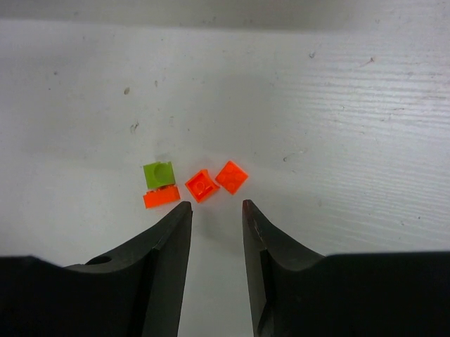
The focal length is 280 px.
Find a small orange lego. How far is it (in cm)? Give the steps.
Pixel: (232, 177)
Edges: (223, 186), (239, 167)
Size in the image = sqrt((239 - 223)**2 + (186 - 167)**2) = 25 px
True size ~ 1.6 cm
Distance = focal length * true size / size in the image = 280 * 1.6 / 25 = 17.9 cm
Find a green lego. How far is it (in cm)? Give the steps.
Pixel: (158, 172)
Edges: (145, 177), (172, 171)
Size in the image = sqrt((172 - 145)**2 + (177 - 171)**2) = 28 px
True size ~ 1.8 cm
Distance = focal length * true size / size in the image = 280 * 1.8 / 28 = 18.0 cm
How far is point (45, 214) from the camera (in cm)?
22.8
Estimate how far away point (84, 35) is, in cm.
21.0
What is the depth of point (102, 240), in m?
0.212
